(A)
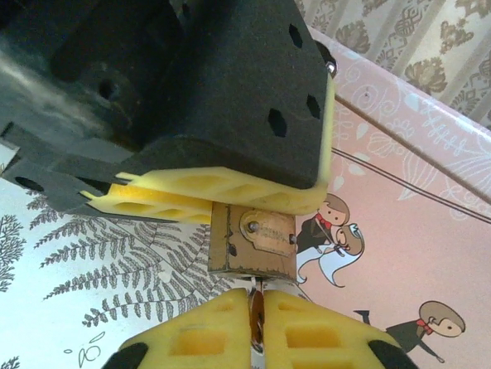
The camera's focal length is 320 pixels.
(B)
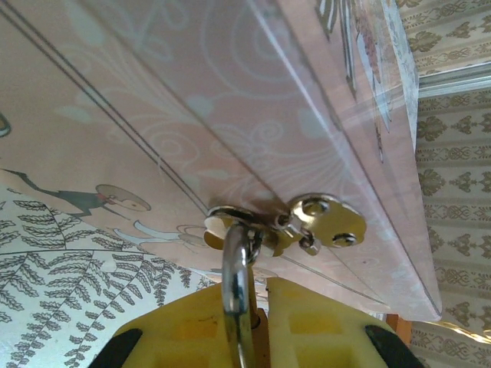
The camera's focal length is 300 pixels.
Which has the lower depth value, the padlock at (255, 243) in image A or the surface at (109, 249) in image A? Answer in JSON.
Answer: {"result": "padlock at (255, 243) in image A"}
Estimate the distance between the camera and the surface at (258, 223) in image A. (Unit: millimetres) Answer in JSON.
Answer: {"result_mm": 86}
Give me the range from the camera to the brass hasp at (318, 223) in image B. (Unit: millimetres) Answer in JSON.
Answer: {"result_mm": 71}
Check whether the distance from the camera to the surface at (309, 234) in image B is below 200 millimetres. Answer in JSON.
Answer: {"result": true}
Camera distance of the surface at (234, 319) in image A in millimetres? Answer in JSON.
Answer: {"result_mm": 73}
